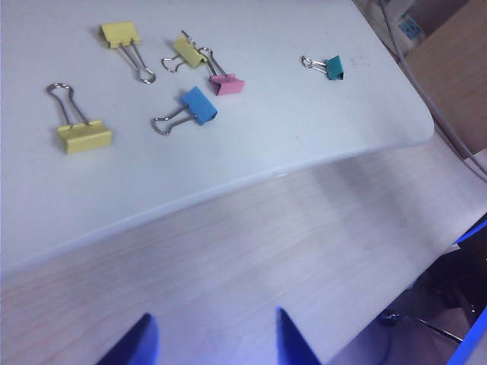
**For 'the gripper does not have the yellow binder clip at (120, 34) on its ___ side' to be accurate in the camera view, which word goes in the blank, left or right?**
Right.

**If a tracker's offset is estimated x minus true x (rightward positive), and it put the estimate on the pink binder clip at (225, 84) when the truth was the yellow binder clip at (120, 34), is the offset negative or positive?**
Positive.

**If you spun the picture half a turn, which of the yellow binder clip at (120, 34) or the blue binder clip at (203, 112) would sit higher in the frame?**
The blue binder clip.

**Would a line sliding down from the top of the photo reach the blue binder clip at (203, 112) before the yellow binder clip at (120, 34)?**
No.

